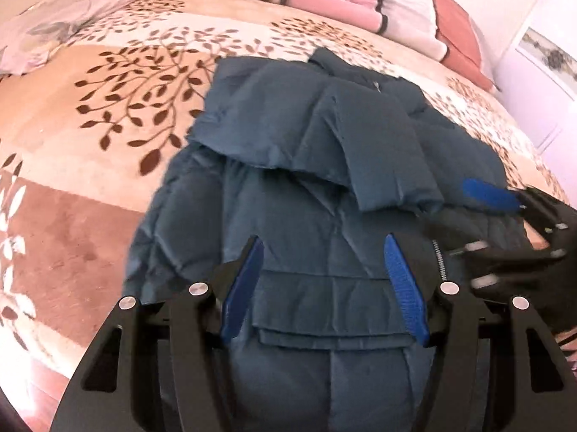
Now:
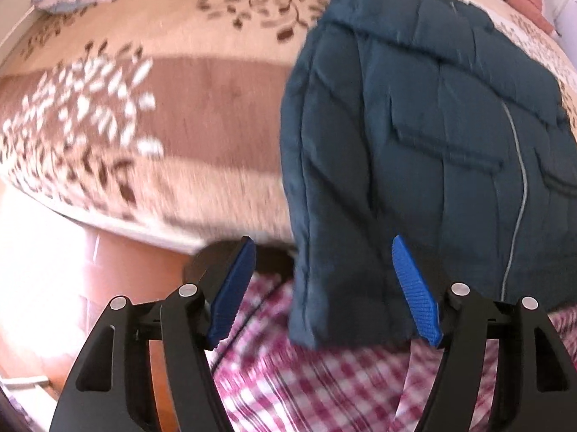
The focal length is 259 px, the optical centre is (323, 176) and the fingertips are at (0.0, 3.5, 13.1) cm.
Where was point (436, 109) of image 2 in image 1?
[323, 279]
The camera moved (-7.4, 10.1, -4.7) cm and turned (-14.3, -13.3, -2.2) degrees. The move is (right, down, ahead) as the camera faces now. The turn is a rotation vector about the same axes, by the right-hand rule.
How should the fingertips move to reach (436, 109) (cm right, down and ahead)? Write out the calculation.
Same point in image 1: (323, 279)
Lens distortion: too large to triangulate
Depth ≈ 24.0 cm
Right of the camera ≈ 11.6 cm
Down from the camera ≈ -6.8 cm
From the fingertips = (right, down, depth) − fingertips = (11.6, -6.8, 24.0) − (0.0, 3.5, 13.1) = (11.6, -10.3, 10.9) cm
Between the fingers? no
